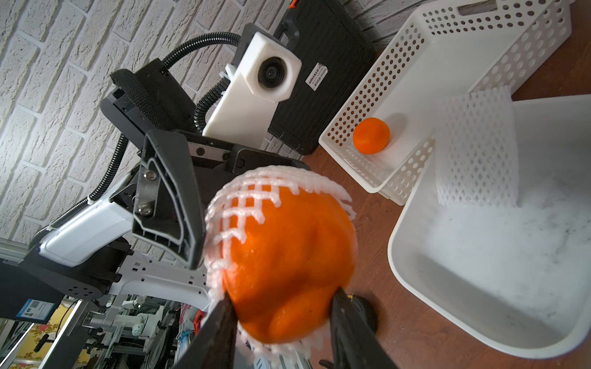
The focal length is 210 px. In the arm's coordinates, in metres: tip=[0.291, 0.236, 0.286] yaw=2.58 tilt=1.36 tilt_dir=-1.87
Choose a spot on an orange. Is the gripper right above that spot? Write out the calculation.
Orange: at (287, 255)
Going straight down, the gripper lands at: (286, 299)
Gap right in the image: about 0.017 m
Gap up in the image: about 0.009 m
Image right, in the arm's axes = (cos(yaw), sin(yaw)) = (cos(2.58), sin(2.58)) = (-0.846, 0.533)
Image up, in the arm's axes = (-sin(yaw), cos(yaw)) = (-0.533, -0.846)
Move = gap right * image right + gap up * image up = 0.017 * (-0.846, 0.533) + 0.009 * (-0.533, -0.846) = (-0.019, 0.001) m
Goal = tip + move = (0.291, 0.236) + (-0.019, 0.001) = (0.272, 0.237) m
Length of the move = sqrt((-0.019)^2 + 0.001^2) = 0.019 m
Lined up (within 0.02 m)? 0.019 < 0.02, so yes
